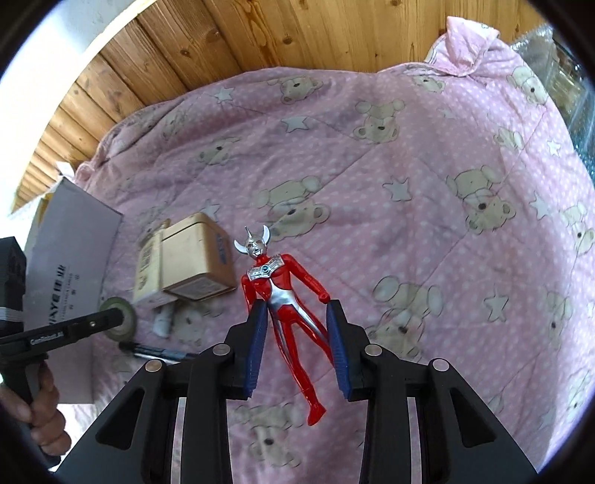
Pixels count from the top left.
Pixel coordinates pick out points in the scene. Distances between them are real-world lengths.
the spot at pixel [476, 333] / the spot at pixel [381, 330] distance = 7cm.
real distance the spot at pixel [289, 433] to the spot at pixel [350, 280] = 12cm.
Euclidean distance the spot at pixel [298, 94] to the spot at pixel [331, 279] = 21cm.
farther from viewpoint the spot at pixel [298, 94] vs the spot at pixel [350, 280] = The spot at pixel [298, 94].
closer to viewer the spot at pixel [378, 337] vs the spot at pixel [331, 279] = The spot at pixel [378, 337].
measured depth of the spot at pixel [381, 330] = 14cm.
